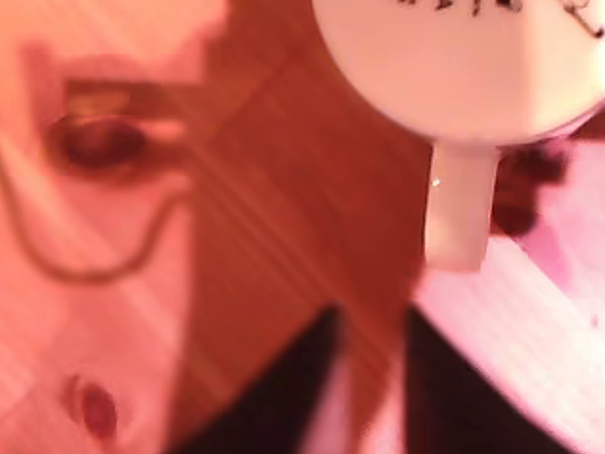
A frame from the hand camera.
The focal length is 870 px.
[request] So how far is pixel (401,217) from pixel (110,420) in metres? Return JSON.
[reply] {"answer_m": 0.114}
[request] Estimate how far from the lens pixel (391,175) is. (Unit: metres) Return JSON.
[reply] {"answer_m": 0.255}
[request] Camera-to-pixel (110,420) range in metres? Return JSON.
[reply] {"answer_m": 0.287}
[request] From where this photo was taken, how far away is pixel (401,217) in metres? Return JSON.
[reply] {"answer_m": 0.256}
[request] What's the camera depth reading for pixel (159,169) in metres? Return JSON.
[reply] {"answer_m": 0.272}
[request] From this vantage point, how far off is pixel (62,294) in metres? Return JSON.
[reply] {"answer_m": 0.286}
